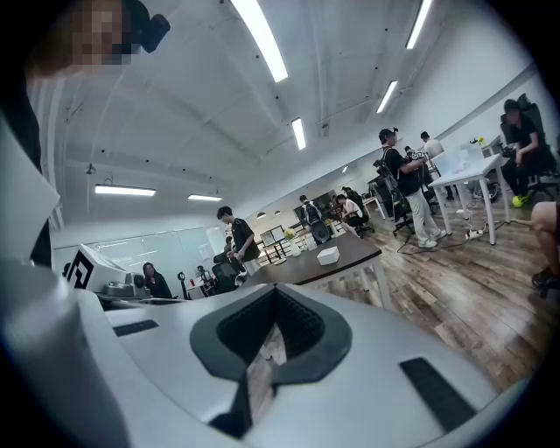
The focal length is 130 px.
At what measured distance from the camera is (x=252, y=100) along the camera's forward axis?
7.252 ft

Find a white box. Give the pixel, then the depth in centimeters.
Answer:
(329, 256), 84.2 centimeters

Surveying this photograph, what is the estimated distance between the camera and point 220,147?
314.5 centimetres

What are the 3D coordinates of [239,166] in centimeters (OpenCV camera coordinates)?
(-136.1, -191.6, 431.7)

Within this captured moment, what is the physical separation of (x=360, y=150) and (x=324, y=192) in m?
2.090

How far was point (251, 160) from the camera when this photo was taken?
14.242ft

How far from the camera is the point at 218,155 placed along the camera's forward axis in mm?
3374

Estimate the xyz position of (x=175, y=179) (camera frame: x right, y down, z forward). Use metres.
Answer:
(-2.968, -1.205, 3.155)

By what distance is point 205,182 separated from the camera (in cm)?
407.5

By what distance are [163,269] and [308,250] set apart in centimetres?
363.6

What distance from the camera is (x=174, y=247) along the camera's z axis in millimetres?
3227

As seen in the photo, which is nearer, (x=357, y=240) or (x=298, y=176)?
(x=357, y=240)

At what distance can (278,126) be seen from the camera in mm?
3211

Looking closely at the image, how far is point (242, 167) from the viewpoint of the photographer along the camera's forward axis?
4447 mm

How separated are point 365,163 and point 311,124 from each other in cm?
276.9

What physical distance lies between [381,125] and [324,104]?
2.770 metres

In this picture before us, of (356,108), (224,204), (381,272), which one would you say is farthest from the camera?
(224,204)
